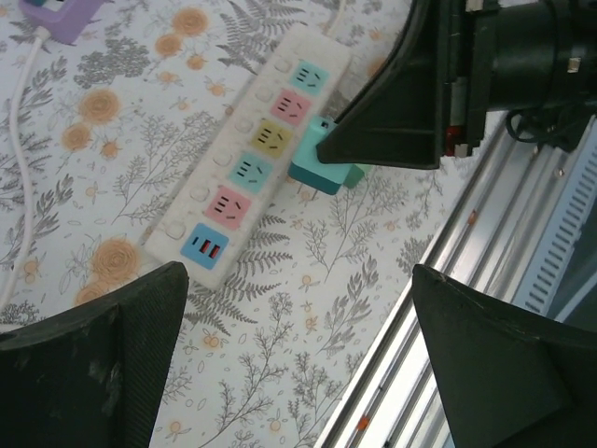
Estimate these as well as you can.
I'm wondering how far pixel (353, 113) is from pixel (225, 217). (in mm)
roughly 167 mm
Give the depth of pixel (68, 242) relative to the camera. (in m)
0.356 m, roughly.
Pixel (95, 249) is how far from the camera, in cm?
Close to 35.7 cm.
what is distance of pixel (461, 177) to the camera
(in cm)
Maybe 41.3 cm.
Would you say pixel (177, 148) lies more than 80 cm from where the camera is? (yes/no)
no
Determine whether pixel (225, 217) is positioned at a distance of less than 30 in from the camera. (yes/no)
yes
